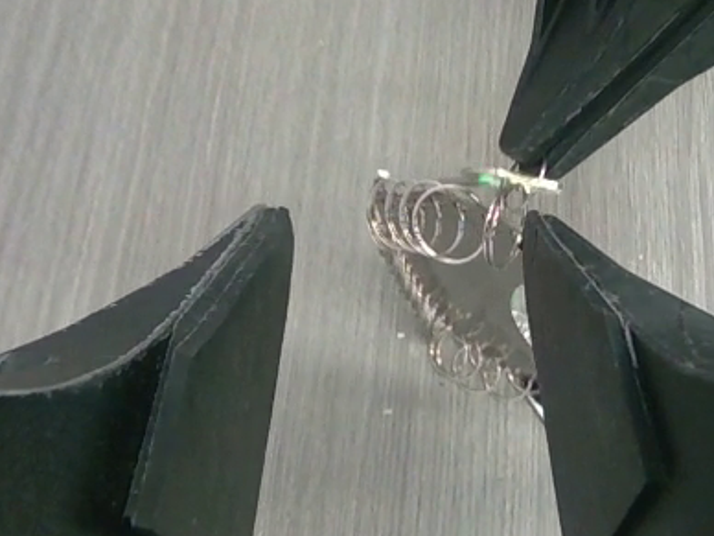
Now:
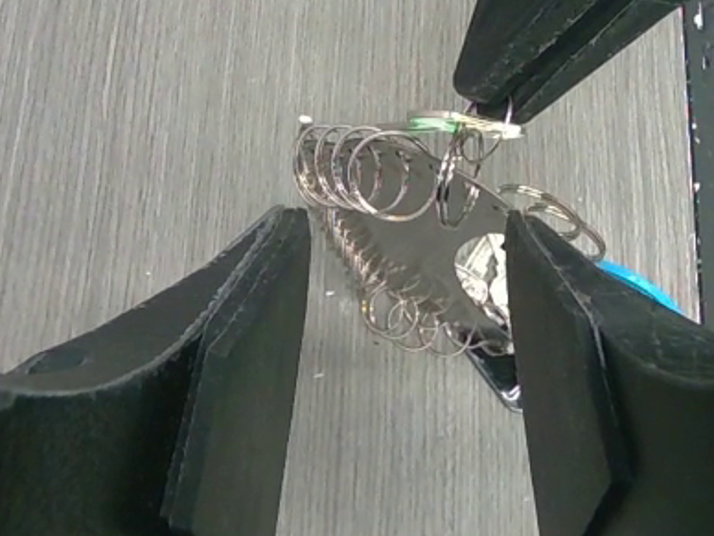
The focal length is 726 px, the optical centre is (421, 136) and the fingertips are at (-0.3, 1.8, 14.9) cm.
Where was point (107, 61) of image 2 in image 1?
[212, 118]
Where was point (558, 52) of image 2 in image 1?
[582, 120]
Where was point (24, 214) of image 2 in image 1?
[136, 250]
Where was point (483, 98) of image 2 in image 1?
[522, 158]
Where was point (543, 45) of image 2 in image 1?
[570, 114]
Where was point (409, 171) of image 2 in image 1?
[464, 220]
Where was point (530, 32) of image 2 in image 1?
[559, 103]
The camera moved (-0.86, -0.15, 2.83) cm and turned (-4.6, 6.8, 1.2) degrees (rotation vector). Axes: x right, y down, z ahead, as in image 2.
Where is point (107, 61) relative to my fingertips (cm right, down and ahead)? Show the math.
In image 1: (212, 118)
Lens distortion: small
Corrected for the turn = (212, 118) rotated by (4.6, -6.8, -1.2) degrees = (113, 63)
Disparity in x = 113 − 107 = 6 px, too small to triangulate
Depth by eye ≈ 33.1 cm
Right of the camera = (x − centre x) × depth ÷ focal length = (107 − 421) × 33.1 ÷ 726 = -14.3 cm
Down from the camera = (y − centre y) × depth ÷ focal length = (61 − 136) × 33.1 ÷ 726 = -3.4 cm
From the fingertips = (right, down, depth) − fingertips = (-14.3, -3.4, 33.1) − (-0.3, 1.8, 14.9) = (-14.0, -5.2, 18.2) cm
Between the fingers? no
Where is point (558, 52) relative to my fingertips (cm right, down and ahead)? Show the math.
In image 1: (582, 120)
Lens distortion: small
Corrected for the turn = (582, 120) rotated by (4.6, -6.8, -1.2) degrees = (493, 60)
Disparity in x = 493 − 558 = -65 px
Pixels from centre = 493 − 421 = 72 px
Depth = (focal length × move right − pixels from centre × move ahead) ÷ disparity = (726 × (-0.86) − 72 × 2.83) ÷ (-65) = (-624.36 − 203.76) ÷ (-65) = -828.12 ÷ (-65) = 12.7 cm
Right of the camera = (x − centre x) × depth ÷ focal length = (558 − 421) × 12.7 ÷ 726 = 2.4 cm
Down from the camera = (y − centre y) × depth ÷ focal length = (52 − 136) × 12.7 ÷ 726 = -1.5 cm
From the fingertips = (right, down, depth) − fingertips = (2.4, -1.5, 12.7) − (-0.3, 1.8, 14.9) = (2.7, -3.3, -2.2) cm
Between the fingers? no
